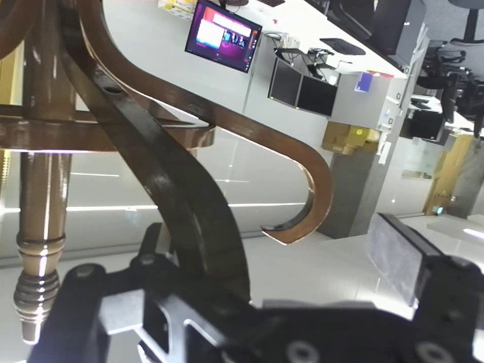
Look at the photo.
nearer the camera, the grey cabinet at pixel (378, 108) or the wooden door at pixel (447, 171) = The grey cabinet
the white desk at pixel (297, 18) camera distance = 264.3 centimetres
